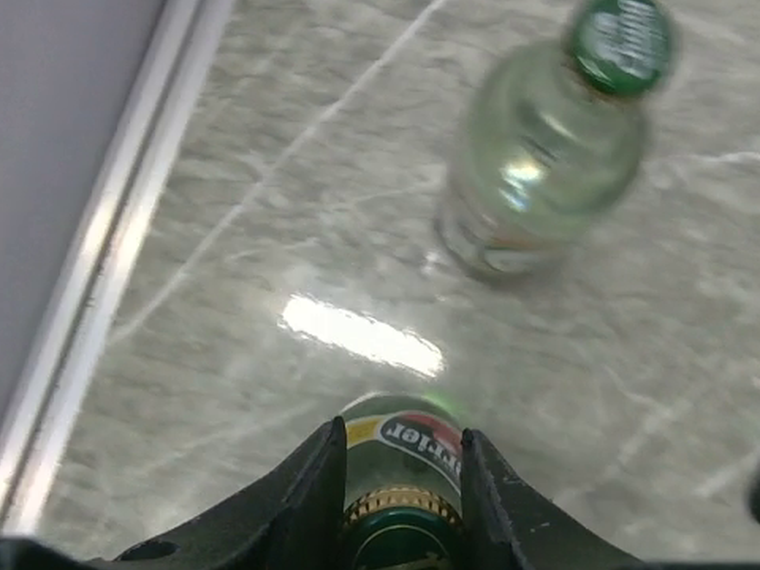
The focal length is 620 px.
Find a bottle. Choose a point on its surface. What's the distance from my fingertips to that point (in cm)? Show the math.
Where the fingertips would meet: at (407, 441), depth ≈ 14.9 cm
Bottle: at (551, 135), depth ≈ 18.3 cm
Forward = object depth - fingertip depth = 18.3 - 14.9 = 3.4 cm
Right of the fingertips ≈ 4.2 cm
Down from the fingertips ≈ -8.7 cm
Straight-line distance = √(forward² + right² + down²) = √(3.4² + 4.2² + (-8.7)²) = 10.2 cm
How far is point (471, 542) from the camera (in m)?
0.08
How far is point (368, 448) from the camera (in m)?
0.13
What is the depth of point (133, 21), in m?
0.32
